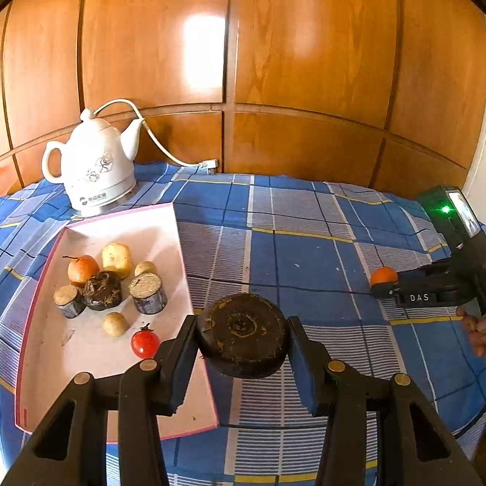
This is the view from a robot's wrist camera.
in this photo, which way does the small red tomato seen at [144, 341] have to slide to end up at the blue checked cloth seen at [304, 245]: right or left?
right
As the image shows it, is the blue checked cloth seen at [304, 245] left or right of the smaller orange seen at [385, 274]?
left
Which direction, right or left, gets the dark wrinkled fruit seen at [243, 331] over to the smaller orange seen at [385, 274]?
right
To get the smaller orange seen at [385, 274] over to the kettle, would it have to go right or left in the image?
left
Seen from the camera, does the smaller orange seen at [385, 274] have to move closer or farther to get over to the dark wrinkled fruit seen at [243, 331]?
closer
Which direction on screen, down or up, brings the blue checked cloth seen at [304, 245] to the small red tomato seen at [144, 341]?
down
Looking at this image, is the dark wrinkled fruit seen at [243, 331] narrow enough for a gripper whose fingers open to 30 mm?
No.
